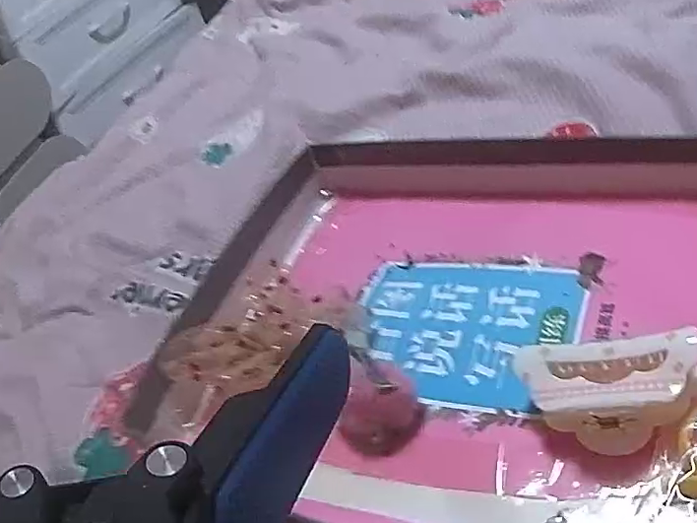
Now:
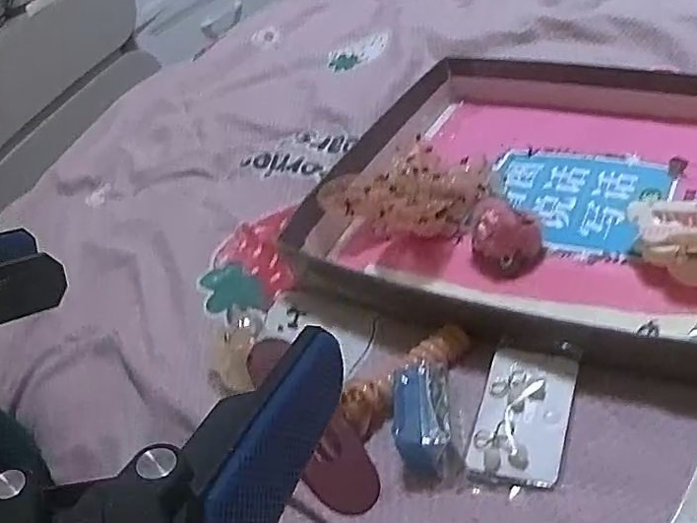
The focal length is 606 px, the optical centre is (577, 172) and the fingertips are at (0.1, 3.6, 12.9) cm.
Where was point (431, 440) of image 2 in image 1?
out of view
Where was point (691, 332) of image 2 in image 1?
out of view
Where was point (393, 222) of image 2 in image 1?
[247, 382]
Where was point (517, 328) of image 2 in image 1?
out of view
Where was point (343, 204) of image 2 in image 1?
[189, 368]
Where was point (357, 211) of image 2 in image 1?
[205, 375]
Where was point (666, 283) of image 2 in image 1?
[579, 452]
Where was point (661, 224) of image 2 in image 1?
[561, 381]
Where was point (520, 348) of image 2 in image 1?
out of view
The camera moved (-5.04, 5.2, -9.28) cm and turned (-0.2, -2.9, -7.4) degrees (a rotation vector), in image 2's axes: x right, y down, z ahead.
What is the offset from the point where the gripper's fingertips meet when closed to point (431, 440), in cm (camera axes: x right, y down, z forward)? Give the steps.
Match in image 1: out of view, so can't triangulate
Depth by eye ≈ 22.5 cm
Right of the camera ≈ -6.0 cm
Down from the camera ≈ 10.9 cm
From the fingertips = (right, down, depth) - fingertips = (-6.0, 10.9, 22.5) - (0.1, 3.6, 12.9) = (-6.1, 7.3, 9.6) cm
Between the fingers? no
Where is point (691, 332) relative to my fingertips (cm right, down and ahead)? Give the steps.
Match in image 1: out of view, so can't triangulate
Depth by eye ≈ 28.4 cm
Right of the camera ≈ 5.5 cm
Down from the camera ≈ 7.8 cm
From the fingertips = (right, down, depth) - fingertips = (5.5, 7.8, 28.4) - (0.1, 3.6, 12.9) = (5.4, 4.2, 15.5) cm
Between the fingers? no
